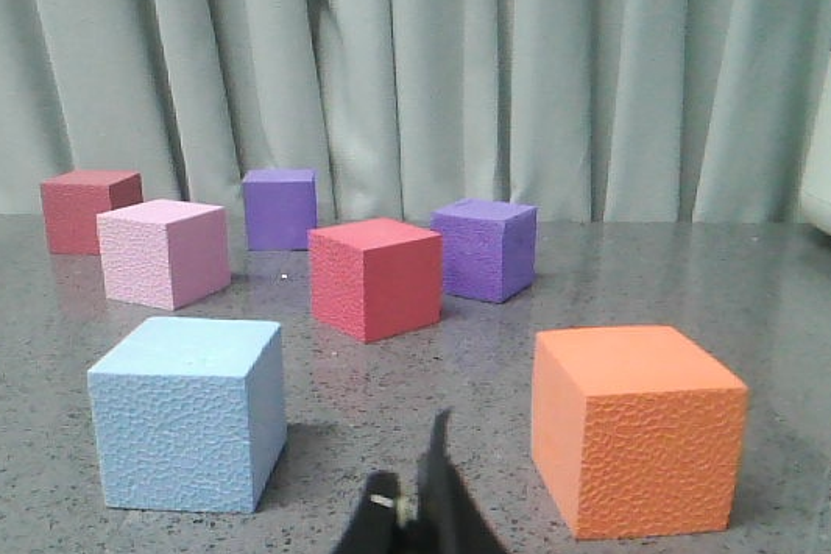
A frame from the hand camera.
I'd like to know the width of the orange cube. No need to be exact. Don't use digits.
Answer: eight centimetres
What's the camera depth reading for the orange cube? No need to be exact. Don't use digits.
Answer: twenty-seven centimetres
